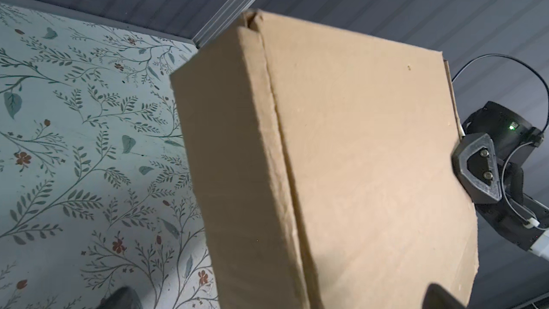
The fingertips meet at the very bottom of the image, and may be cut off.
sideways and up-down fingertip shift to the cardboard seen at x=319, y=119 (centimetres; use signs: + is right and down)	+1.7, -4.4
